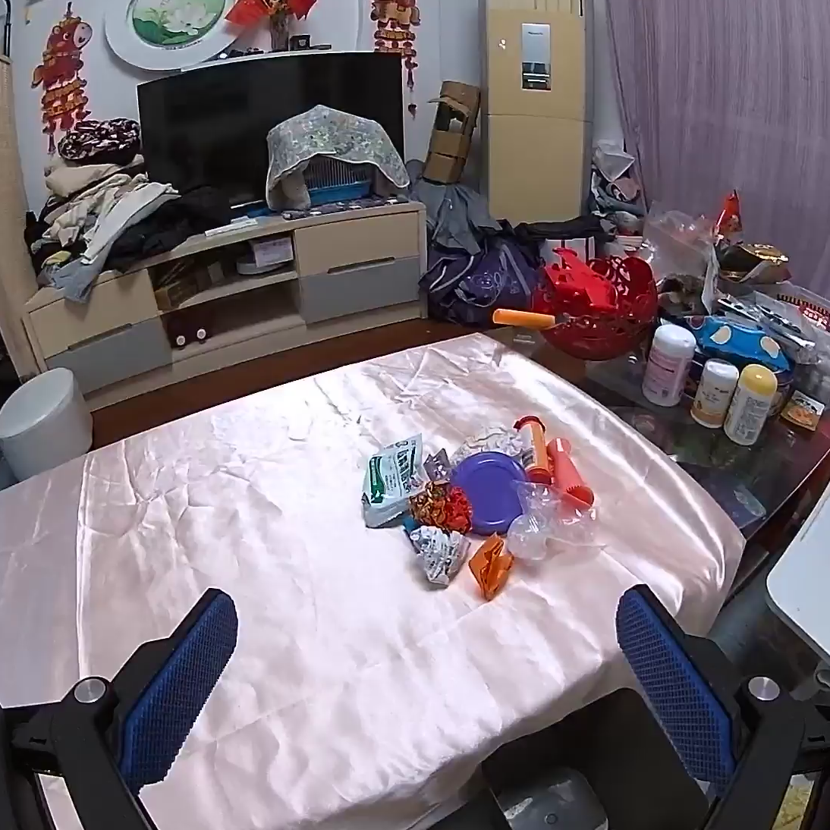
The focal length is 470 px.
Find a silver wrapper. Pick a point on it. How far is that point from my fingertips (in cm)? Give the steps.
Where the fingertips would meet: at (430, 581), depth ≈ 13.1 cm
Silver wrapper: at (441, 552), depth ≈ 37.2 cm
Ahead = object depth - fingertip depth = 37.2 - 13.1 = 24.1 cm
Right of the fingertips ≈ 0.8 cm
Down from the fingertips ≈ 4.0 cm
Distance = sqrt(ahead^2 + right^2 + down^2) = sqrt(24.1^2 + 0.8^2 + 4.0^2) = 24.4 cm
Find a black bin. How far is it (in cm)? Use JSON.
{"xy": [589, 799], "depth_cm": 51.6}
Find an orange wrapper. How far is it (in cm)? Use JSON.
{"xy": [491, 567], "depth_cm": 37.2}
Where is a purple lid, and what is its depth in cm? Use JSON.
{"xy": [491, 488], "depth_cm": 42.2}
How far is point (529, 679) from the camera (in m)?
0.316
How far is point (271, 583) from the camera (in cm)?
38.7
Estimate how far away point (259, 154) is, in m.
1.463
